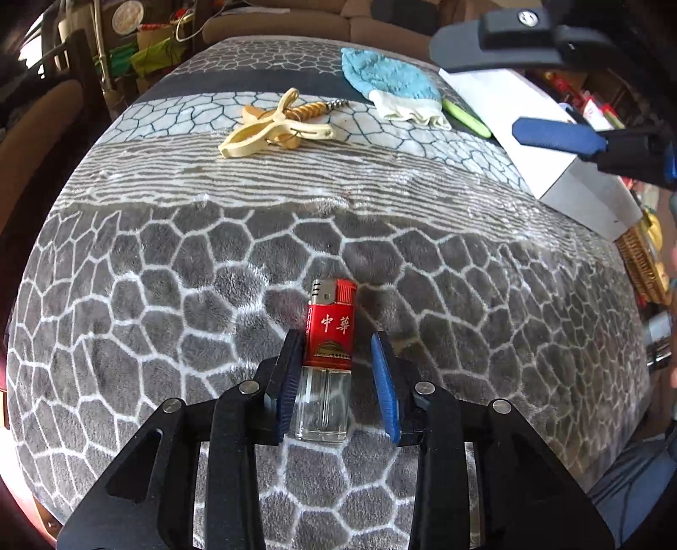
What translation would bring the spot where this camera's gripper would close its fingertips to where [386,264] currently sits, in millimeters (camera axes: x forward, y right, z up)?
(23, 30, 40)

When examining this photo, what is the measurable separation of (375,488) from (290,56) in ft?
1.734

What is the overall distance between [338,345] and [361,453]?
0.181 feet

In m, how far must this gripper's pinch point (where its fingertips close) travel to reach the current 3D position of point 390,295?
0.040

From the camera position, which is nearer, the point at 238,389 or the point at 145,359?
the point at 238,389

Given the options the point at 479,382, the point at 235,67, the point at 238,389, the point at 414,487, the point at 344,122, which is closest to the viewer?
the point at 238,389

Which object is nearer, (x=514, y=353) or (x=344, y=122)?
(x=514, y=353)

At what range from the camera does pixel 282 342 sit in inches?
4.78

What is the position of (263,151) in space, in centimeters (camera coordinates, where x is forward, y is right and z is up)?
(18.3, -5.7, 9.5)

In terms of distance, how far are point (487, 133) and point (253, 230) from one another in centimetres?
34.0

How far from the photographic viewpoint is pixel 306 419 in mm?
101

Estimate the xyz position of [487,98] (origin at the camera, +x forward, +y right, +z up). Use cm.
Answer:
(28.4, 23.0, 26.5)

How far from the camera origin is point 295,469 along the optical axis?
0.305ft

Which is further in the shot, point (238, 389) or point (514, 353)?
point (514, 353)

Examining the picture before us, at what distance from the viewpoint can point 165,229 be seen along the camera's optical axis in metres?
0.136

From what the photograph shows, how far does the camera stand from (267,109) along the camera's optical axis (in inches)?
8.54

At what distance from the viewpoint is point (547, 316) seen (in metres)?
0.161

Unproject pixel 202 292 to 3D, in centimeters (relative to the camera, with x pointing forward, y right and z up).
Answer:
(12.4, -7.1, -1.0)

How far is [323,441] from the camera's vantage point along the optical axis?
0.101m

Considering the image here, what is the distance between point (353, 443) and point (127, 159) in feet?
0.886

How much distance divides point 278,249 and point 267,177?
6.2 cm

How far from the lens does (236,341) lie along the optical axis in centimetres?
11.7

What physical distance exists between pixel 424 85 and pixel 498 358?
34.2cm

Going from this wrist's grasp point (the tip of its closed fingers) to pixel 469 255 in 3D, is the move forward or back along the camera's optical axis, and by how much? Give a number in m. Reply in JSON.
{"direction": "forward", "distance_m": 0.040}

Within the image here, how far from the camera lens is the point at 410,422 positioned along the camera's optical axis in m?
0.064

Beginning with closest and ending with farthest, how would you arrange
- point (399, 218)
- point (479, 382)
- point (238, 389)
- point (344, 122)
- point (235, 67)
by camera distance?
1. point (238, 389)
2. point (479, 382)
3. point (399, 218)
4. point (344, 122)
5. point (235, 67)

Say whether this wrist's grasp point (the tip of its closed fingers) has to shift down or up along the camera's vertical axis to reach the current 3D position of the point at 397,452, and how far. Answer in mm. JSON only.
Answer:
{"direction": "down", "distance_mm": 53}
